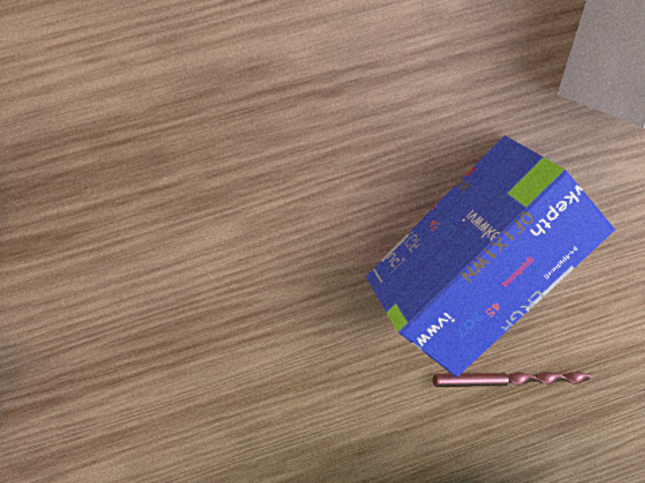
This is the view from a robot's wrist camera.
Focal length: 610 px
- closest to lens, the point at 163,309 or the box at 486,254: The box at 486,254.
- the point at 495,362 depth: 23.4 cm.
- the point at 11,386 z-depth: 19.5 cm.
- depth at the point at 528,97: 19.1 cm.
- the point at 18,266 distance from lens: 18.0 cm.
- depth of the point at 634,45: 16.1 cm.
